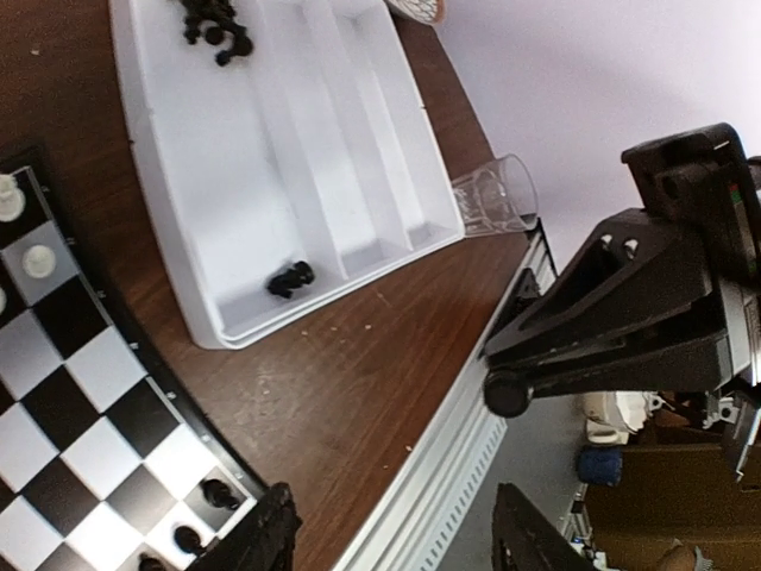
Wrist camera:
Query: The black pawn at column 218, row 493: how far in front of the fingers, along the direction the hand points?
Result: 2.7 inches
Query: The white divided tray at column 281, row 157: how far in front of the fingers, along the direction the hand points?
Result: 8.8 inches
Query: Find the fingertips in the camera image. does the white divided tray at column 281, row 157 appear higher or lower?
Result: higher
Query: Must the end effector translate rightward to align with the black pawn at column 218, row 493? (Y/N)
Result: N
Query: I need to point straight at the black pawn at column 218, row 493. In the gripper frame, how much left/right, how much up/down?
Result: 3.9 inches to the left; 3.7 inches down
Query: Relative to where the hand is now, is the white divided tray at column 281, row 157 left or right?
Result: left
